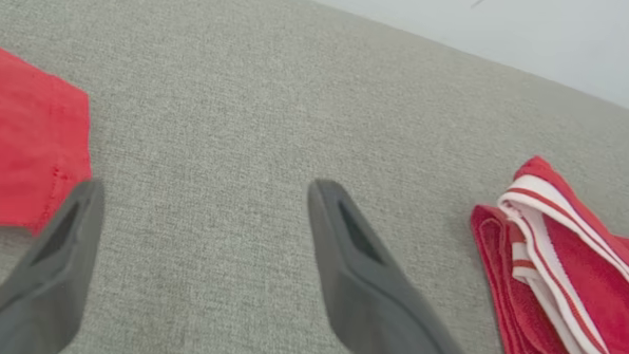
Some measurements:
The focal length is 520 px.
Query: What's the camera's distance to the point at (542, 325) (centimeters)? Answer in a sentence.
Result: The range from the camera to the point at (542, 325) is 25.0 cm.
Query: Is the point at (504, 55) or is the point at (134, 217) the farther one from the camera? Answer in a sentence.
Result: Of the point at (504, 55) and the point at (134, 217), the more distant from the viewpoint is the point at (504, 55).
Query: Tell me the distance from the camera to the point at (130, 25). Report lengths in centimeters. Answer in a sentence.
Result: The z-distance from the camera to the point at (130, 25) is 28.8 cm.
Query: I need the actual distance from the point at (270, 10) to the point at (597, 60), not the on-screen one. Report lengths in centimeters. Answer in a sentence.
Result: In the real scene, the point at (270, 10) and the point at (597, 60) are separated by 50.4 cm, point to point.
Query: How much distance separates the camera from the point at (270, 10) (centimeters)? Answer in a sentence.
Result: The point at (270, 10) appears at a camera distance of 38.3 cm.
